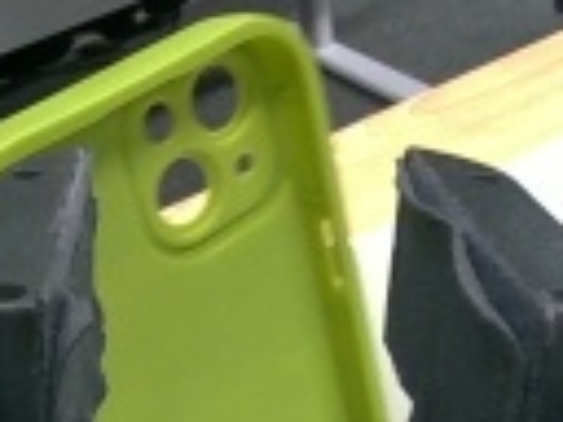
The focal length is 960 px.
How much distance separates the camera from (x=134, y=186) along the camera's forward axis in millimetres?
166

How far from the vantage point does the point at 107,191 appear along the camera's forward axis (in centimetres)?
16.2

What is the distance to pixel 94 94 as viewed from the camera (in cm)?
15.5

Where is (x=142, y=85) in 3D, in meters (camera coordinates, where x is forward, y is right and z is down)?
(0.157, -0.023, -0.020)

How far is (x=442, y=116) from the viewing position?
19.06 inches

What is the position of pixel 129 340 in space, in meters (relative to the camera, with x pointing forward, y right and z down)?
(0.172, -0.028, 0.024)

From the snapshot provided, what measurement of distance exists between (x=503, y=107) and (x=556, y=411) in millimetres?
417

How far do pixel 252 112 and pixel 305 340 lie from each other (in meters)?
0.051

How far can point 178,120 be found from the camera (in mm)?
171

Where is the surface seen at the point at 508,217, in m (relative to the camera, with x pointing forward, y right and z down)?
(0.095, 0.022, 0.001)

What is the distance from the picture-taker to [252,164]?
0.185 metres

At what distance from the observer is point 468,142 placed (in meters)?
0.461

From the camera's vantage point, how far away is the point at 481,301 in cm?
8.8

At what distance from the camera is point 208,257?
0.180m
